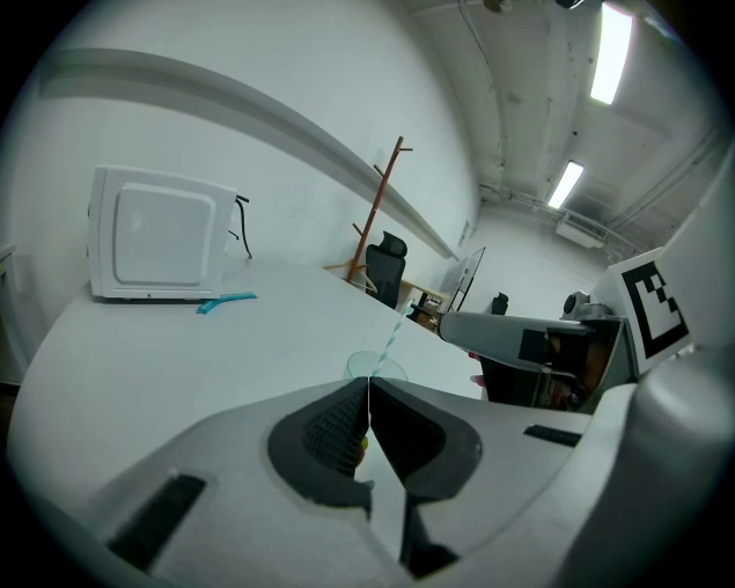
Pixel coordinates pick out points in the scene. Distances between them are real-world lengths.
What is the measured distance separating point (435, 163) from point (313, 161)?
4.535ft

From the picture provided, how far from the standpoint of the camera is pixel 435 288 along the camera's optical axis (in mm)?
3967

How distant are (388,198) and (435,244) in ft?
5.394

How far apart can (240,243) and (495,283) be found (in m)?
4.640

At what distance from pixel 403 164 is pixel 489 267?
362.0cm

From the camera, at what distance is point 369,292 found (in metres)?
1.396

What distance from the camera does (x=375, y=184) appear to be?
1289 millimetres

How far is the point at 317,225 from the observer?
1.098m

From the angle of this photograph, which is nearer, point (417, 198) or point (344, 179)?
point (344, 179)

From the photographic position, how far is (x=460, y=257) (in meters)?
3.844

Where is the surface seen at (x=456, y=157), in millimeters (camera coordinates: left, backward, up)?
(-1175, -1815, 1797)

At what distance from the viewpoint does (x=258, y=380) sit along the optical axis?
0.221 m

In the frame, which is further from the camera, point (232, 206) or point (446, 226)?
point (446, 226)

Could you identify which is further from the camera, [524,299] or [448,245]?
[524,299]

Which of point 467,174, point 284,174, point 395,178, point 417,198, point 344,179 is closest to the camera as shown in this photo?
point 284,174

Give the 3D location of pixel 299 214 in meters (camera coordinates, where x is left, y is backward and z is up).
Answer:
(0.414, -0.969, 0.483)

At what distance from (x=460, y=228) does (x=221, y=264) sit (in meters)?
3.605

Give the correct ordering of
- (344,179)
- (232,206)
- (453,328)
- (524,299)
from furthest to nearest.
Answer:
(524,299) > (344,179) > (232,206) > (453,328)

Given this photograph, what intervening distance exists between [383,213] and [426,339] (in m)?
1.317

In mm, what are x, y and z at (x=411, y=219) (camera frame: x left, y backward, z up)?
(-518, -1934, 881)

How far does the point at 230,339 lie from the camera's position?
0.266 metres

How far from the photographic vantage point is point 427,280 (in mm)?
3258

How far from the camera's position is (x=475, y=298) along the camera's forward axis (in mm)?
3879
